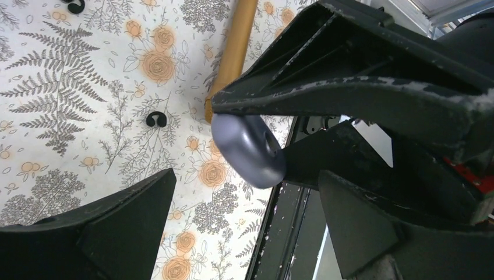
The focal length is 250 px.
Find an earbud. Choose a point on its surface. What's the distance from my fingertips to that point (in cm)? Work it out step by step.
Where the fingertips would meet: pixel (244, 174), depth ≈ 14.9 cm
Earbud: pixel (162, 116), depth ≈ 34.2 cm
Forward = object depth − fingertip depth = 34.2 − 14.9 = 19.3 cm
Right of the fingertips ≈ -11.5 cm
Down from the fingertips ≈ -5.4 cm
Total distance = √(forward² + right² + down²) = √(19.3² + (-11.5)² + (-5.4)²) = 23.1 cm
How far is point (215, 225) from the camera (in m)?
0.382
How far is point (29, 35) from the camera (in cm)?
28.6
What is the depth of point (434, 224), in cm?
6.9
